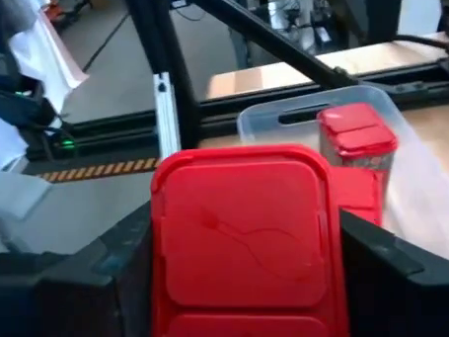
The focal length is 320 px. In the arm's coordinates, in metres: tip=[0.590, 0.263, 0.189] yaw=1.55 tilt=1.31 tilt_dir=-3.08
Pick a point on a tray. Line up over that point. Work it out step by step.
Tray: pixel (437, 210)
Where the gripper would land: below the picture
Offset right in the picture: about 0.161 m
Offset up in the picture: about 0.131 m
Picture right, in the arm's axes = (cos(yaw), sin(yaw)) = (cos(1.55), sin(1.55)) = (0.021, 1.000)
Picture up, in the arm's axes = (-sin(yaw), cos(yaw)) = (-1.000, 0.021)
Move = offset right * picture right + offset up * picture up = 0.161 * (0.021, 1.000) + 0.131 * (-1.000, 0.021) = (-0.128, 0.164) m
Goal = tip + move = (0.590, 0.263) + (-0.128, 0.164) = (0.462, 0.427) m
Distance to move = sqrt((-0.128)^2 + 0.164^2) = 0.208 m
Lined up before moving (within 0.02 m)? 0.208 >= 0.02, so no
